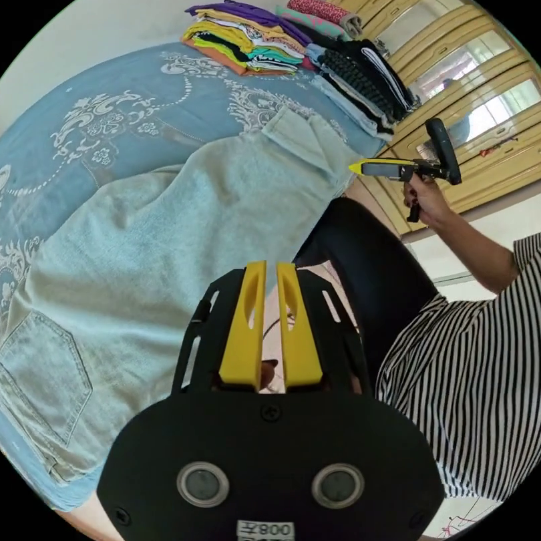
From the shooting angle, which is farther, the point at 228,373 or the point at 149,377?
the point at 149,377

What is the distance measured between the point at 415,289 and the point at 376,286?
9.2 centimetres

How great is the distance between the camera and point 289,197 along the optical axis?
16.08 inches

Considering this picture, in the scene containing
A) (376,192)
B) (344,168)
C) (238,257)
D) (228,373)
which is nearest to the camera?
(228,373)

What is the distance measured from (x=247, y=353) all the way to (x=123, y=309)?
26.5cm

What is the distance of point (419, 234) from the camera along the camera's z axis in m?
1.516

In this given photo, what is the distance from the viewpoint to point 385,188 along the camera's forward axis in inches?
58.25

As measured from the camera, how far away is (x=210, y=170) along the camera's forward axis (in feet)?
1.121

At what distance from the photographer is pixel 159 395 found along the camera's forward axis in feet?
0.701

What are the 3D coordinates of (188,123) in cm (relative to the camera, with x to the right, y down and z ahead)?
(-20.4, -36.5, 35.8)

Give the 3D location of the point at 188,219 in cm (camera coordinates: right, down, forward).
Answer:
(-14.2, -8.9, 30.3)

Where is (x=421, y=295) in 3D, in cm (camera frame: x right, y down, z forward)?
(33.1, 5.5, 33.3)

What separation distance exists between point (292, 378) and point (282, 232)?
0.338m

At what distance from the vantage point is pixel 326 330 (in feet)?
0.256

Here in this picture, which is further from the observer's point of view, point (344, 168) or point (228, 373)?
point (344, 168)

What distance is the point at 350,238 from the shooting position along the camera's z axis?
1.458 feet

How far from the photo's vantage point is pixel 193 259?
289 mm

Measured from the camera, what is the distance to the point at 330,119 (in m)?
0.605

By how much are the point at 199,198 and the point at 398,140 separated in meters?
1.692

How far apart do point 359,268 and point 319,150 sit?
1.256 feet

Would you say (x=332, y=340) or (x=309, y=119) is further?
(x=309, y=119)

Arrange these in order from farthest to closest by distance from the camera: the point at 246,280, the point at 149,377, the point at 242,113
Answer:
the point at 242,113
the point at 149,377
the point at 246,280

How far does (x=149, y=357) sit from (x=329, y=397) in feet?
0.913
